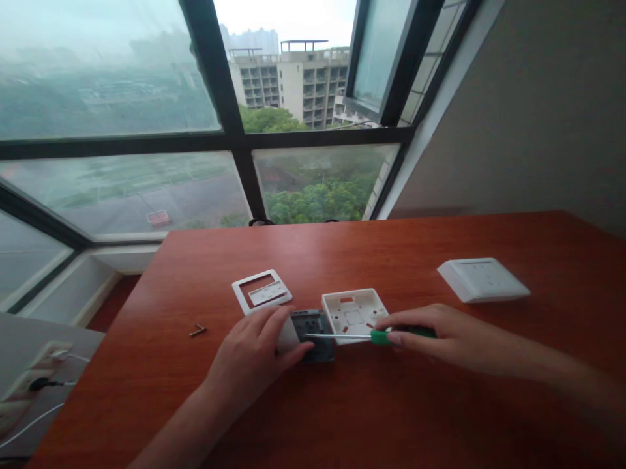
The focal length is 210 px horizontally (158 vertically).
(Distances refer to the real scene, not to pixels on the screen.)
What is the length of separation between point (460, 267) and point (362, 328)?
0.222 meters

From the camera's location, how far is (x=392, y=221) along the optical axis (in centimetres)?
55.1

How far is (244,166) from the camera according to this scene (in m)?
0.658

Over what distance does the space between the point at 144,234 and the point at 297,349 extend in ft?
3.647

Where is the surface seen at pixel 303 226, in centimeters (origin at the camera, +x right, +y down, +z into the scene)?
(-2.5, -2.7, 52.4)

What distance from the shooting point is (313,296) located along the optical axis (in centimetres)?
36.4

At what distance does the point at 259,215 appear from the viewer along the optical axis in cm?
85.5

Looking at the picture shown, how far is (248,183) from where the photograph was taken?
721 mm

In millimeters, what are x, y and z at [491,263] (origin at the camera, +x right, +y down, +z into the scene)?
(310, 66, 399)

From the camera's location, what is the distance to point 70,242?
89.2cm

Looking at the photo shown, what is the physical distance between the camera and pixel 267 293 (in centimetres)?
36.1

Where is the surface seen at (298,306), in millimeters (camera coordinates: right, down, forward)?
(-26, 160, 349)

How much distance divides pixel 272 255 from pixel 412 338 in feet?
0.946

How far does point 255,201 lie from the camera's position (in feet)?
2.575

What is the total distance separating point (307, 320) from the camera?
0.313m
